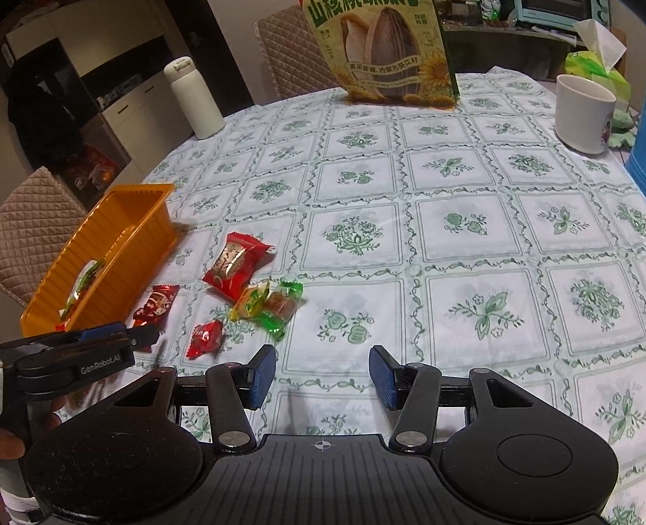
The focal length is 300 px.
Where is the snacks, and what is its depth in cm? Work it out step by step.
Location: (232, 263)
Endpoints: (221, 253), (252, 275)
Span in the image = √((252 − 221)² + (275 − 253)²) = 38 px
Real span ≈ 3.4 cm
Distance from the camera = focal length × real span / span in the image = 300 × 3.4 / 38 = 26.8 cm
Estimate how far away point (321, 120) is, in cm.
42.3
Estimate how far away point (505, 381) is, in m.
0.075
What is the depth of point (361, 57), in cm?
35.1
